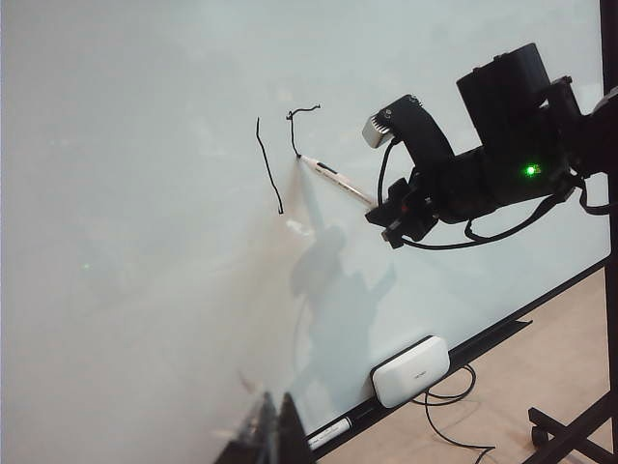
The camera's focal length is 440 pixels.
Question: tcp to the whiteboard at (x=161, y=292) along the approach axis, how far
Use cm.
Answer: 33.2

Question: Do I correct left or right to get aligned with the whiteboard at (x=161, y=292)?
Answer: left

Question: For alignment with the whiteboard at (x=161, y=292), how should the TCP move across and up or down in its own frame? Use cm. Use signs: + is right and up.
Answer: [-16.8, -21.7]

